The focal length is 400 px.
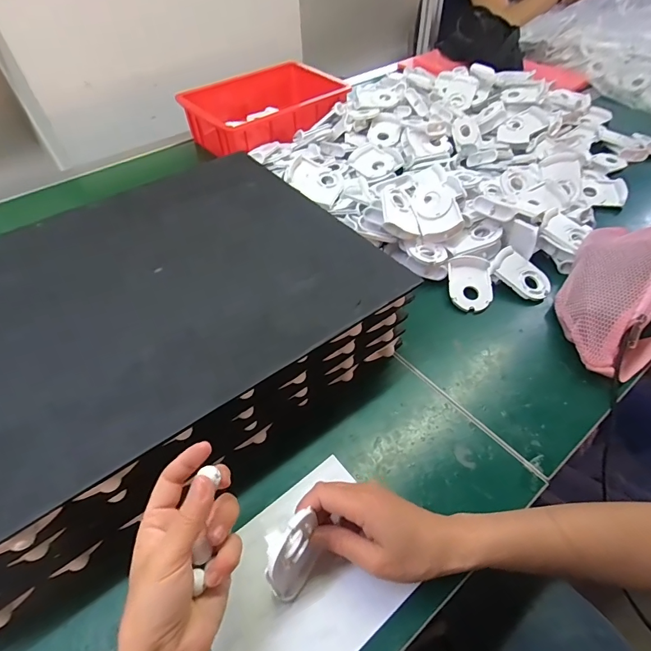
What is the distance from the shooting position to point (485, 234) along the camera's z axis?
0.596 meters

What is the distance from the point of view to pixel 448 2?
3.562 ft

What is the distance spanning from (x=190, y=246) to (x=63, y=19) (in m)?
0.842

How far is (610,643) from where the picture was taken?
423 mm

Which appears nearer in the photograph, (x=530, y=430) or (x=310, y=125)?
(x=530, y=430)

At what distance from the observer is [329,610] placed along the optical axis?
0.988ft

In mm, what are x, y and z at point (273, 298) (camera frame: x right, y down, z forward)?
(-50, -24, 398)

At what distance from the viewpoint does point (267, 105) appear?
88.8 centimetres

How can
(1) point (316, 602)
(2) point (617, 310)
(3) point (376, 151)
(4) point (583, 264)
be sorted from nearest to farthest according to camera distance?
(1) point (316, 602), (2) point (617, 310), (4) point (583, 264), (3) point (376, 151)

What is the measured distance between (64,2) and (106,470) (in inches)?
42.46

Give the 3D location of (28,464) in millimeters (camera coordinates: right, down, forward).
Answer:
(-214, 102, 290)

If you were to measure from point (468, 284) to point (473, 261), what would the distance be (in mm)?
35

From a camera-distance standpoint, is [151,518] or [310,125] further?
[310,125]

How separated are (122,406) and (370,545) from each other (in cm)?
22.3

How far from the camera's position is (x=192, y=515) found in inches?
10.05

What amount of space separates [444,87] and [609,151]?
0.341 m

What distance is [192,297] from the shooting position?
15.68 inches

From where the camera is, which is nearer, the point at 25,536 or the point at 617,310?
the point at 25,536

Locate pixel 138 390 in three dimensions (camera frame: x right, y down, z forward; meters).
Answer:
(-0.152, 0.055, 0.329)

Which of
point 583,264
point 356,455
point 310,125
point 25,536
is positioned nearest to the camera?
point 25,536

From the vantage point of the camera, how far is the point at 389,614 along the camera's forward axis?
0.292m

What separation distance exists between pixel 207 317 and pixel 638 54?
117.6 centimetres

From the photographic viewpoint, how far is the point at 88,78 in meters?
1.000
